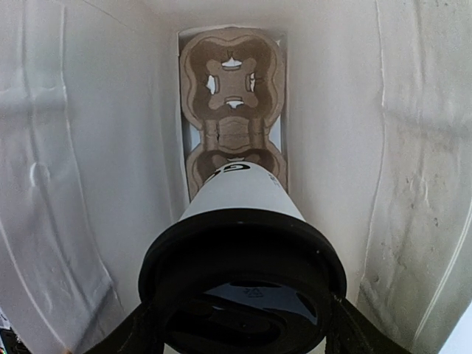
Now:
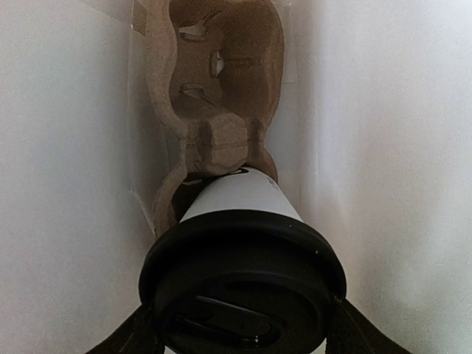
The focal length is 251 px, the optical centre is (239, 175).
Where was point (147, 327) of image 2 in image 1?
on the gripper
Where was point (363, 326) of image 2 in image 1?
on the gripper
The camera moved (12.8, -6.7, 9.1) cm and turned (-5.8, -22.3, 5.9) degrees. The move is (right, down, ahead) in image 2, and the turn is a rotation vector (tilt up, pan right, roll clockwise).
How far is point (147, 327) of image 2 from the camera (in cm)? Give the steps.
Match in image 1: it moves with the camera, so can't triangulate
Depth by eye ≈ 7.0 cm
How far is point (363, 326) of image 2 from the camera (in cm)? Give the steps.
Match in image 1: it moves with the camera, so can't triangulate
Depth by eye ≈ 6.3 cm
